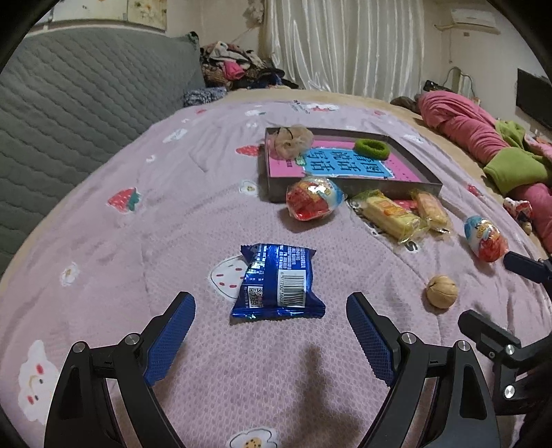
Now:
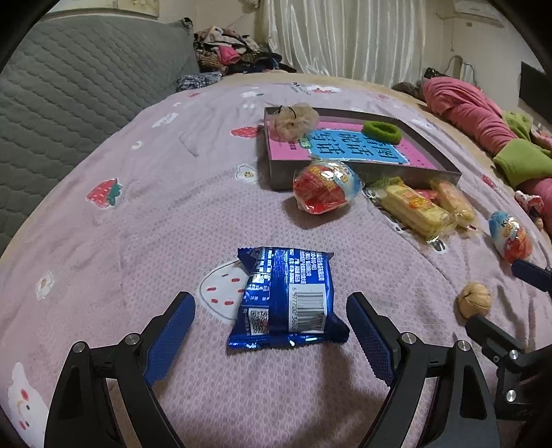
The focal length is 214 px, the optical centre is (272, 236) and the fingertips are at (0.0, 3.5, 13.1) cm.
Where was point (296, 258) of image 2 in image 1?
[285, 251]
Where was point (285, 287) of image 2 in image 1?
[275, 272]
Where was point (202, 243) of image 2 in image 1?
[212, 242]
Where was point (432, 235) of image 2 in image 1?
[403, 237]
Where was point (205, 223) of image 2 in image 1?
[214, 227]
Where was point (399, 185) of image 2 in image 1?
[378, 196]
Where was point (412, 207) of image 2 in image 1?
[386, 215]
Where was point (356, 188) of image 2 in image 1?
[339, 200]
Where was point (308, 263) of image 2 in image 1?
[293, 255]
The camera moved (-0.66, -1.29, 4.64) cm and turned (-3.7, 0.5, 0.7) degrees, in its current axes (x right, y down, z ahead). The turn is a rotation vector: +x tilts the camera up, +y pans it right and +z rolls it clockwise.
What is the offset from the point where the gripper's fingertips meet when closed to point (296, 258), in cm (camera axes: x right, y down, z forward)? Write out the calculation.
Same point in image 1: (285, 251)
Lens distortion: small
With the camera's turn undone = (285, 251) rotated by (3.7, -0.5, -0.7) degrees = (283, 237)
Shift in y = 237 − 258 = -21 px
Pixels from centre = 237 − 236 = 1 px
Depth = (focal length × move down − pixels from centre × move ahead) ÷ shift = (214 × (-1.29) − 1 × 4.64) ÷ (-21) = (-276.06 − 4.64) ÷ (-21) = -280.7 ÷ (-21) = 13.4 cm
Right of the camera = (x − centre x) × depth ÷ focal length = (296 − 272) × 13.4 ÷ 214 = 1.5 cm
Down from the camera = (y − centre y) × depth ÷ focal length = (258 − 236) × 13.4 ÷ 214 = 1.4 cm
From the fingertips = (right, down, depth) − fingertips = (1.5, 1.4, 13.4) − (0.0, 3.5, 13.1) = (1.5, -2.1, 0.3) cm
Between the fingers? no
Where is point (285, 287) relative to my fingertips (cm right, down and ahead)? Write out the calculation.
Same point in image 1: (275, 272)
Lens distortion: small
With the camera's turn undone = (275, 272) rotated by (3.7, -0.5, -0.7) degrees = (273, 258)
Shift in y = 258 − 287 = -29 px
Pixels from centre = 258 − 236 = 22 px
Depth = (focal length × move down − pixels from centre × move ahead) ÷ shift = (214 × (-1.29) − 22 × 4.64) ÷ (-29) = (-276.06 − 102.08) ÷ (-29) = -378.14 ÷ (-29) = 13.0 cm
Right of the camera = (x − centre x) × depth ÷ focal length = (285 − 272) × 13.0 ÷ 214 = 0.8 cm
Down from the camera = (y − centre y) × depth ÷ focal length = (287 − 236) × 13.0 ÷ 214 = 3.1 cm
From the fingertips = (right, down, depth) − fingertips = (0.8, 3.1, 13.0) − (0.0, 3.5, 13.1) = (0.8, -0.4, -0.1) cm
Between the fingers? yes
